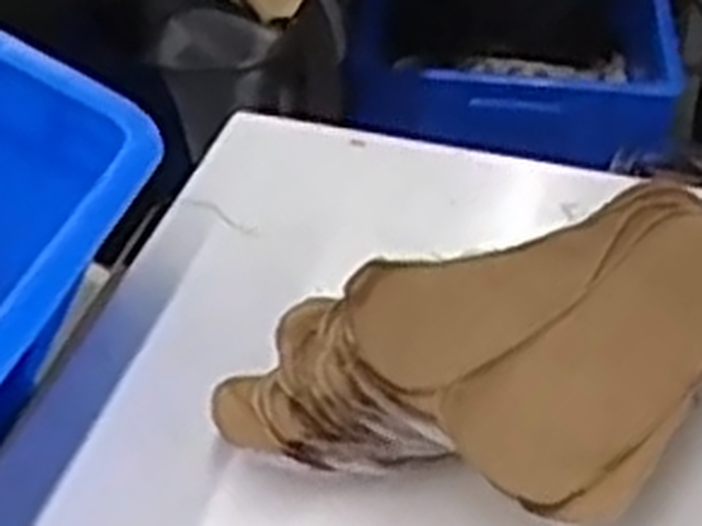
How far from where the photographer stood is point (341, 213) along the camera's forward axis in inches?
27.65

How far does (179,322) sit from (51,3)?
564 millimetres

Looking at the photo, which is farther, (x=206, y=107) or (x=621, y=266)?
(x=206, y=107)

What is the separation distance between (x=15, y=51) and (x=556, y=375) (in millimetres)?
283

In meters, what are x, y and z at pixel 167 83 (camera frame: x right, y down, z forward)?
(-0.190, -0.187, 1.450)

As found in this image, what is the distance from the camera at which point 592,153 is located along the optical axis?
1.336m

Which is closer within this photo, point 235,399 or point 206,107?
point 235,399

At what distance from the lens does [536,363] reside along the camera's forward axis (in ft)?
1.805

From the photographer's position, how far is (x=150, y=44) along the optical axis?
4.778 feet

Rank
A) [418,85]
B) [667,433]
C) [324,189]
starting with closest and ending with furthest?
[667,433], [324,189], [418,85]

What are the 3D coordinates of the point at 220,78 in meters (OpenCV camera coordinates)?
(-0.134, -0.192, 1.437)

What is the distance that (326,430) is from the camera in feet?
1.814

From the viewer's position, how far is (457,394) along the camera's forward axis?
1.697 feet

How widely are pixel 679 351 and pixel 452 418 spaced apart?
0.117m

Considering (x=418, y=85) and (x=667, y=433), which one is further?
(x=418, y=85)

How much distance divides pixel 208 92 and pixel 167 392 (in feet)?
2.921

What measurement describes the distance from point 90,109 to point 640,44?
1.175m

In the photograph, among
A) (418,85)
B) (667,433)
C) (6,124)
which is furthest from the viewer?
(418,85)

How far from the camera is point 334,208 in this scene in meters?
0.709

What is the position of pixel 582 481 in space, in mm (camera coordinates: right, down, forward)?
(91, 86, 515)

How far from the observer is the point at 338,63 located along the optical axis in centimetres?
137.0

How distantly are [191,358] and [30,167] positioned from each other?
126 mm

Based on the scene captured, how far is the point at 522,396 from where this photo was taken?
1.749ft
